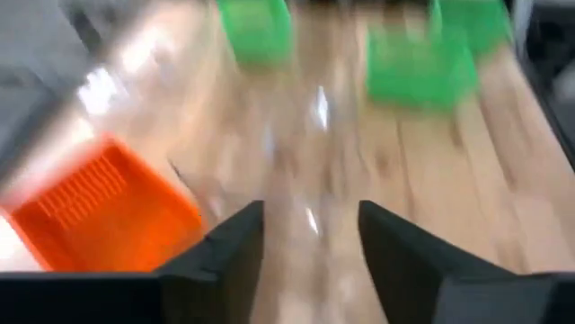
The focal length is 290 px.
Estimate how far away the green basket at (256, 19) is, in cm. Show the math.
Actual size ≈ 11.5 cm
Opposite edges: (225, 31), (292, 31)
Size in pixels = 292 − 225 = 67 px
Depth = focal length × actual size / size in pixels = 290 × 11.5 / 67 = 49.8 cm
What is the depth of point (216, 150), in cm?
40.5
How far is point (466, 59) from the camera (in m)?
0.441
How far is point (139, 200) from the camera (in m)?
0.348
